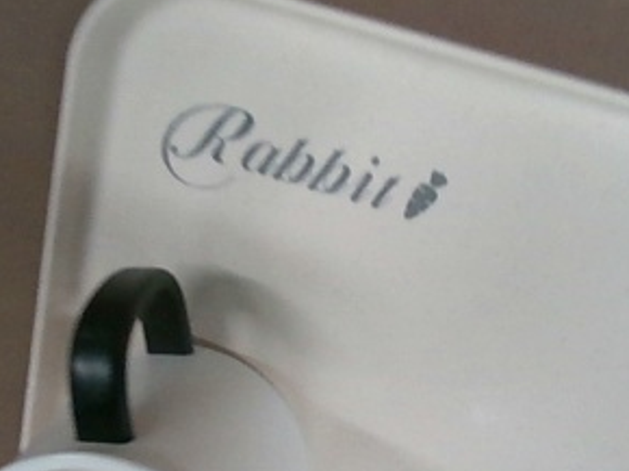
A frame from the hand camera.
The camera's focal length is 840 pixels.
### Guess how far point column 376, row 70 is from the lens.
10 inches.

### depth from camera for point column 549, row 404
11 inches.

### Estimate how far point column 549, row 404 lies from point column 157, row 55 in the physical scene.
7 inches.

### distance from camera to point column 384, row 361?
11 inches.

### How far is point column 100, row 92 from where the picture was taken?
10 inches.

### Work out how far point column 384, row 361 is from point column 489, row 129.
3 inches.

